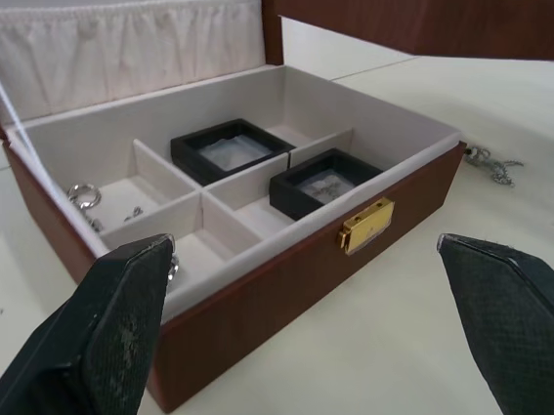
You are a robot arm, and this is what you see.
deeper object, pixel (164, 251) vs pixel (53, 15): Pixel (53, 15)
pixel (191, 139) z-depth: 29 centimetres
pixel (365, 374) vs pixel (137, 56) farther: Pixel (137, 56)
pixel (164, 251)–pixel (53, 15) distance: 22 centimetres
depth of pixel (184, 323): 13 centimetres
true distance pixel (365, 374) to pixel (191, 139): 20 centimetres
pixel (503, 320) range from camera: 7 centimetres
